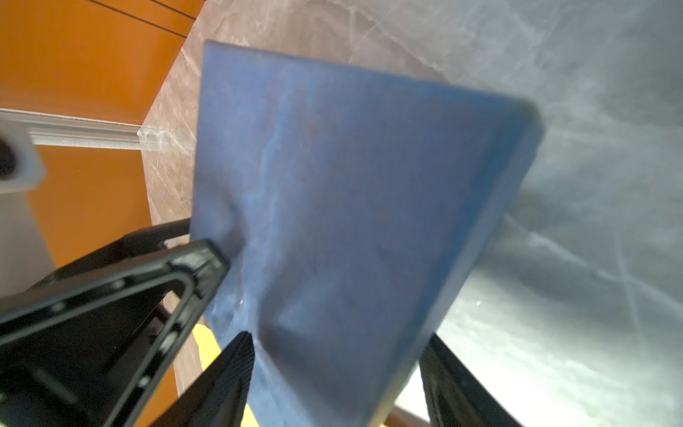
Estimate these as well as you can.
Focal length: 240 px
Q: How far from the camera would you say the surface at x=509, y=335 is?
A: 10.6 cm
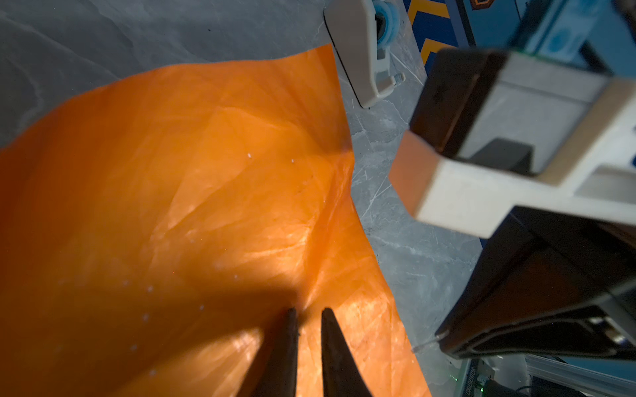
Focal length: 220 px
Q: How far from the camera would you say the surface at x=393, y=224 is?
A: 28.9 cm
